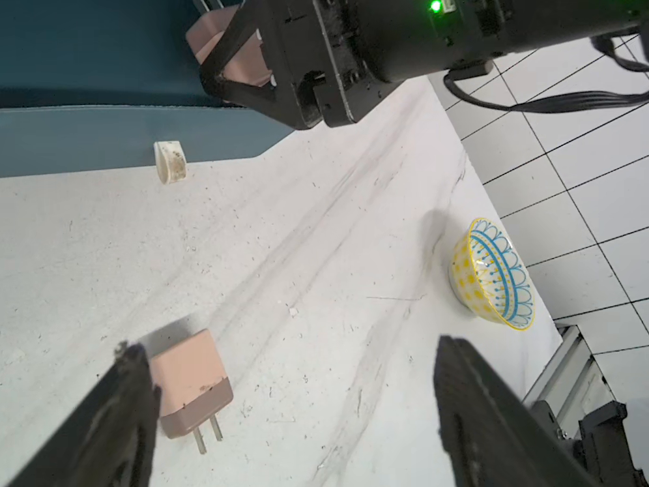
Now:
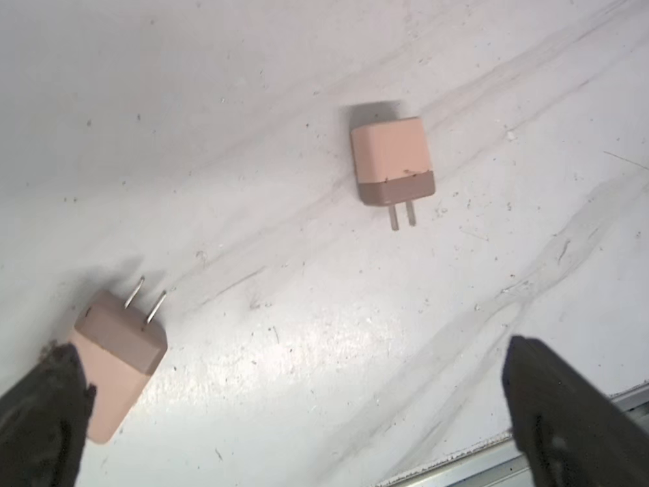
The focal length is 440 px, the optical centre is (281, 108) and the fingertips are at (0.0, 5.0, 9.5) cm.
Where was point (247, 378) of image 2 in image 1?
out of view
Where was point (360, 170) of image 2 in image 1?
[160, 403]
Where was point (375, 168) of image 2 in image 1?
[171, 398]
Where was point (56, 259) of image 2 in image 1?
out of view
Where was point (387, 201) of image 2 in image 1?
[189, 427]
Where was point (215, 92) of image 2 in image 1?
out of view
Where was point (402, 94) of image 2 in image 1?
[191, 307]
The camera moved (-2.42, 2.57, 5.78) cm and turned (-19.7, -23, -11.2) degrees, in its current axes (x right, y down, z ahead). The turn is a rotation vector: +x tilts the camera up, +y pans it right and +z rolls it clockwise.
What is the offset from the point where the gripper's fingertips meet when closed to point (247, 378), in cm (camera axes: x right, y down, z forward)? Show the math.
Same point in image 1: out of view, so can't triangulate
Estimated depth ≈ 24.0 cm
Right of the camera ≈ -1.9 cm
Down from the camera ≈ 13.8 cm
Offset = (right, down, depth) - fingertips = (-1.9, 13.8, 24.0) - (0.0, 5.0, 9.5) = (-1.9, 8.8, 14.5) cm
Would closing now pinch that exact spot? no
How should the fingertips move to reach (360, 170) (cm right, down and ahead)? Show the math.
Same point in image 1: (160, 403)
Lens distortion: small
Corrected for the turn = (160, 403) rotated by (19.7, 23, 11.2) degrees = (312, 204)
Disparity in x = 312 - 360 = -48 px
Pixels from centre = 312 - 281 = 31 px
Depth = (focal length · move right - pixels from centre · move ahead) / disparity = (440 · (-2.42) - 31 · 5.78) / (-48) = (-1064.8 - 179.18) / (-48) = -1243.98 / (-48) = 25.9 cm
Right of the camera ≈ 4.6 cm
Down from the camera ≈ 3.4 cm
Offset = (right, down, depth) - fingertips = (4.6, 3.4, 25.9) - (0.0, 5.0, 9.5) = (4.6, -1.6, 16.4) cm
Would closing now pinch that exact spot? no
